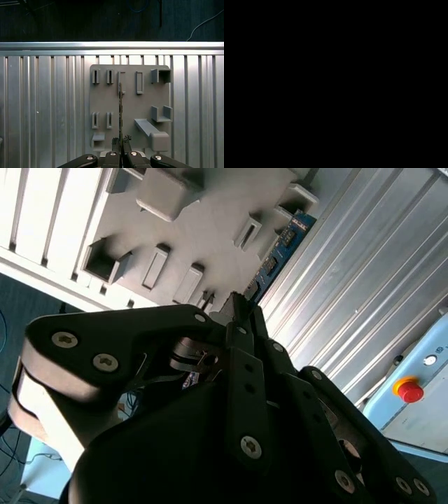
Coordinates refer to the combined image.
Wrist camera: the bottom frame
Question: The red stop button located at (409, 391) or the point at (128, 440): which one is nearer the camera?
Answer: point at (128, 440)

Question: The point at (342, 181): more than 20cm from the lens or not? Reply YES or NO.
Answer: YES

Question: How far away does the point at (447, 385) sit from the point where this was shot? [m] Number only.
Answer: 0.403

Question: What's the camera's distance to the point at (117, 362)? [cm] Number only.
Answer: 7.8

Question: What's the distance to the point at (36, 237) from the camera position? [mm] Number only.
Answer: 341

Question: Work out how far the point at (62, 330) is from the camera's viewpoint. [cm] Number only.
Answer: 7.9

